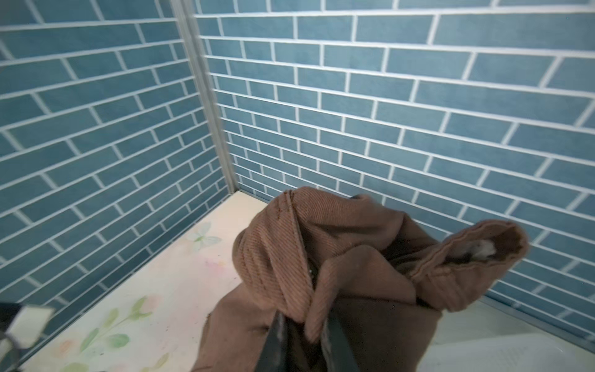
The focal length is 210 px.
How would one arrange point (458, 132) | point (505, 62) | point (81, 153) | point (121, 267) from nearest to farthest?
point (505, 62) < point (458, 132) < point (81, 153) < point (121, 267)

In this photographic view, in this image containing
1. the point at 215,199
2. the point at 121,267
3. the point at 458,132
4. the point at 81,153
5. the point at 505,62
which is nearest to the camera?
the point at 505,62

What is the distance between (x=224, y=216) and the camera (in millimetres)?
722

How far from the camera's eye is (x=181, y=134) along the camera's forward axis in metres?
0.59

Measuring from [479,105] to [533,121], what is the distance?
0.07 meters

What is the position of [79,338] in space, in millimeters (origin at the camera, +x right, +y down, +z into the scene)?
(-496, 306, 466)

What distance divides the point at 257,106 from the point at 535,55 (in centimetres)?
53.9

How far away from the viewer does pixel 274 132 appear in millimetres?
618

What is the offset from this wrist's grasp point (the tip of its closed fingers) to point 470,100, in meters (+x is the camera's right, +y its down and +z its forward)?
(0.276, -0.189, 0.246)

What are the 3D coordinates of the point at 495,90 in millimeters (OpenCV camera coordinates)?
(295, -143, 316)

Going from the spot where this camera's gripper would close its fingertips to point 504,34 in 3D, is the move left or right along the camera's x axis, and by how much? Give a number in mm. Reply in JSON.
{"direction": "right", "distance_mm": 279}

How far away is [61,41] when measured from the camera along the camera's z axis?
37.2cm

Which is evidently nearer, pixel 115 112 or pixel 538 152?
pixel 538 152

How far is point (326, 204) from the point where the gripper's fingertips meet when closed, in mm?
47

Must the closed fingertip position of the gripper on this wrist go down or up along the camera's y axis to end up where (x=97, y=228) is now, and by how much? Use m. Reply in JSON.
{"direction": "down", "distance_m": 0.031}

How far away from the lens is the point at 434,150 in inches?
16.18

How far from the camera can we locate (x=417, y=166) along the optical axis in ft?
1.47

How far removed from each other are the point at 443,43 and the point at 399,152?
190mm

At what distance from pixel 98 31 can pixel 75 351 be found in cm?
61.8

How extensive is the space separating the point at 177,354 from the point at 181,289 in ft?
0.45

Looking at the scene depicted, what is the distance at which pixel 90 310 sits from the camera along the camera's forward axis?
507mm

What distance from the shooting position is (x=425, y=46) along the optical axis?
336mm

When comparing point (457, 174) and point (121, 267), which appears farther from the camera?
point (121, 267)

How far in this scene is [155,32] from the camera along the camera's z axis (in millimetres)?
476

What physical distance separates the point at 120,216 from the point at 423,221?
751mm

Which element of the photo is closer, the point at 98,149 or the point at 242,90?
the point at 98,149

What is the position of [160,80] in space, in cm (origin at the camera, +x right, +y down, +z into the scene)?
(-34.4, -25.4, 51.0)
